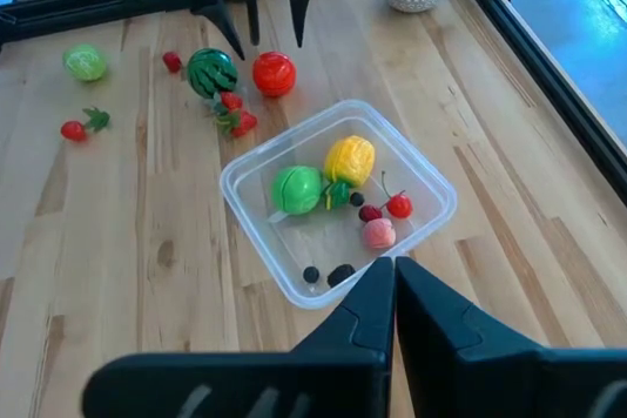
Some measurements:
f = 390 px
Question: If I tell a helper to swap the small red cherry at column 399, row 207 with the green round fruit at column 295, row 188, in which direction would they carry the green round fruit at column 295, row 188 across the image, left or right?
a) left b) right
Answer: b

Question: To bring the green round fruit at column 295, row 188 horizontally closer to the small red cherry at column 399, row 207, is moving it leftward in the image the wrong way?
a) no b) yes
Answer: b

